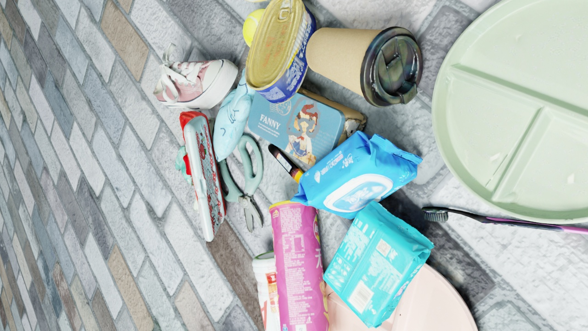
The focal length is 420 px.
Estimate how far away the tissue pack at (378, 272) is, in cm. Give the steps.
Edges: (404, 221), (348, 307)
Actual size across the view ≈ 12.4 cm
Size in pixels = √((404 − 348)² + (307 − 221)²) = 103 px
Depth = focal length × actual size ÷ size in pixels = 420 × 12.4 ÷ 103 = 50.6 cm
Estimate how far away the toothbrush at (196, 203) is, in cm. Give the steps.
Edges: (211, 118), (196, 211)
Actual size across the view ≈ 18.2 cm
Size in pixels = √((211 − 196)² + (211 − 118)²) = 94 px
Depth = focal length × actual size ÷ size in pixels = 420 × 18.2 ÷ 94 = 81.3 cm
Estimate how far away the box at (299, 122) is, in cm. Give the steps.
Edges: (254, 97), (349, 136)
Actual size across the view ≈ 14.9 cm
Size in pixels = √((349 − 254)² + (136 − 97)²) = 103 px
Depth = focal length × actual size ÷ size in pixels = 420 × 14.9 ÷ 103 = 60.8 cm
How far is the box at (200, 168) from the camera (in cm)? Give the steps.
Edges: (187, 111), (214, 237)
Actual size across the view ≈ 22.1 cm
Size in pixels = √((214 − 187)² + (237 − 111)²) = 129 px
Depth = focal length × actual size ÷ size in pixels = 420 × 22.1 ÷ 129 = 72.0 cm
